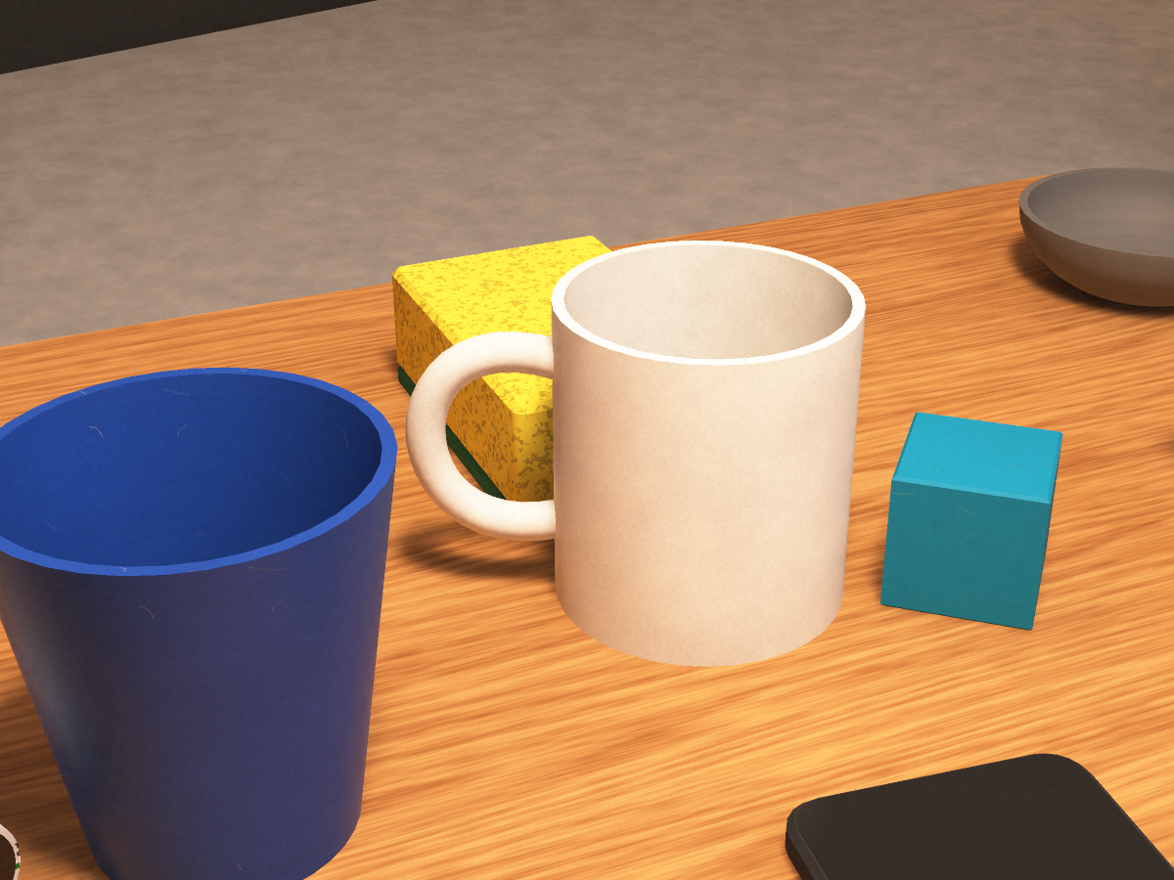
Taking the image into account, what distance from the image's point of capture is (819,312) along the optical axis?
435 mm

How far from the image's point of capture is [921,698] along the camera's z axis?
0.407m

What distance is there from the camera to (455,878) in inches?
13.93

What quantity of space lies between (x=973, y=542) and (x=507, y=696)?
12.1cm

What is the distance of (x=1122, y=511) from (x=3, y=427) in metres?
0.302

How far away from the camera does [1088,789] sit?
0.365 m

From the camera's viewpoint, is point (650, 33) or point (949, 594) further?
point (650, 33)

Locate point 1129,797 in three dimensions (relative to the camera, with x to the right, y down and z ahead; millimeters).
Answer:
(118, 78, 376)

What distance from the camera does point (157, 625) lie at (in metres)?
0.302

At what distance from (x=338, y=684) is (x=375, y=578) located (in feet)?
0.071

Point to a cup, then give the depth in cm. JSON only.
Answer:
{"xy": [208, 656], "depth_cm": 30.8}

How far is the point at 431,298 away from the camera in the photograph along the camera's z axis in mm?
518

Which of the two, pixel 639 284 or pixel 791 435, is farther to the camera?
pixel 639 284

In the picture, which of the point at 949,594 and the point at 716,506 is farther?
the point at 949,594

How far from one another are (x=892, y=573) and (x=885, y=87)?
2.625 meters

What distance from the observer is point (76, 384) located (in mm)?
558

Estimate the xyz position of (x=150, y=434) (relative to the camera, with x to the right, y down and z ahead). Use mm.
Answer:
(-93, -1, 367)

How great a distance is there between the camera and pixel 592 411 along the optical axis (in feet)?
1.313
